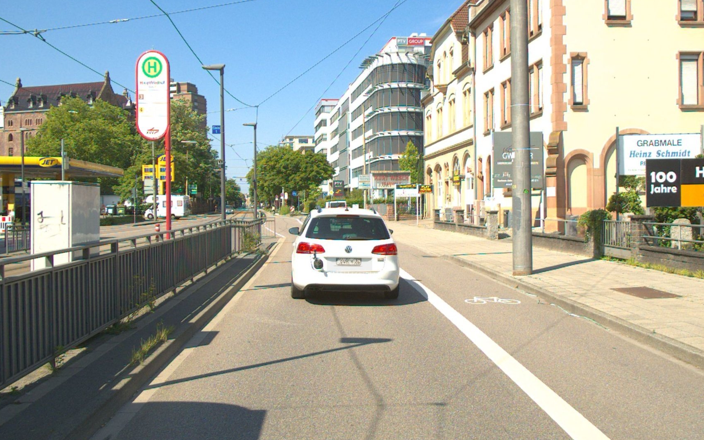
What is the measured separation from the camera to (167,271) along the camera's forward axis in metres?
9.68

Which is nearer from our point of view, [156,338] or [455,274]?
[156,338]

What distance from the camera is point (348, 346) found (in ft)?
23.6

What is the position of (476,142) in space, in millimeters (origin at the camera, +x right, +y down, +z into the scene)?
(7347, -4351, 39177)

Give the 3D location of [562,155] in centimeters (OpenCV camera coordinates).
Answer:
(889, -260, 2802)

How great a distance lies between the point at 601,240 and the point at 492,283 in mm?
4713

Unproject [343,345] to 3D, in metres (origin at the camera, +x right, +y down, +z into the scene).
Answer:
(-0.09, 1.27, 7.13)

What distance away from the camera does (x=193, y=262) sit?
11661 mm

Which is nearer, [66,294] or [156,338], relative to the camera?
[66,294]

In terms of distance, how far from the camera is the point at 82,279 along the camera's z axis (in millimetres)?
6158

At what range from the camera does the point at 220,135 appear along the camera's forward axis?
17.2 metres

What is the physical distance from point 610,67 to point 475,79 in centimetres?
1187

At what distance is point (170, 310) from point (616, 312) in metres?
5.72

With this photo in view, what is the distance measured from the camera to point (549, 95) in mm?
27931

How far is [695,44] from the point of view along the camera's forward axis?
93.1 feet

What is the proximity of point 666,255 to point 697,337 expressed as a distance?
21.8ft

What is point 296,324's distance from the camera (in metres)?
8.44

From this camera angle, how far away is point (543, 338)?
7.61 meters

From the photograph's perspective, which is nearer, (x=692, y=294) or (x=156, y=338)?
(x=156, y=338)

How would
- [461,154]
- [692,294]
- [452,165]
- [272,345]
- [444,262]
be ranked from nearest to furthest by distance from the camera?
[272,345] < [692,294] < [444,262] < [461,154] < [452,165]

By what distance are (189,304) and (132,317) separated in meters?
1.40

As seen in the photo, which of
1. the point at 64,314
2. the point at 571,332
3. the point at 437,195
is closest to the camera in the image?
the point at 64,314

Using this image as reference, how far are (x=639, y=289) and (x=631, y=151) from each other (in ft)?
26.3
